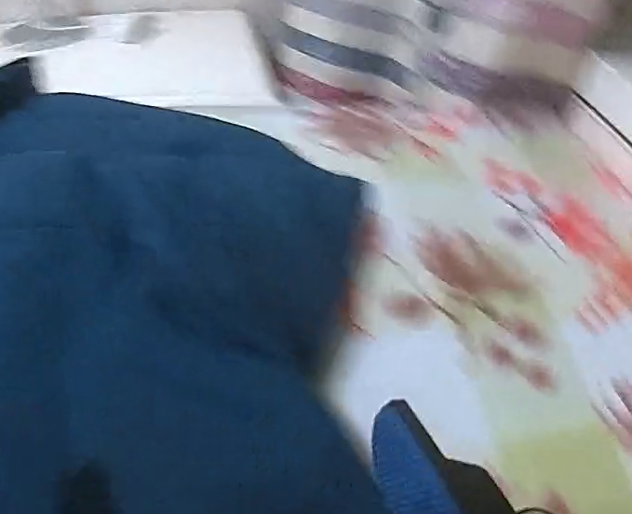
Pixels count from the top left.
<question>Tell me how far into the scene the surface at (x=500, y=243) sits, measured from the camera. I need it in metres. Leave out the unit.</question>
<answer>0.307</answer>
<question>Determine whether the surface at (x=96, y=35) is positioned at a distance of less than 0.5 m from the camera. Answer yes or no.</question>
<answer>no</answer>
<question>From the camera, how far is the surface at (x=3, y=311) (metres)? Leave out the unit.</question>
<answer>0.149</answer>
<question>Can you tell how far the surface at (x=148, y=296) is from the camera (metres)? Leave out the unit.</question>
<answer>0.167</answer>
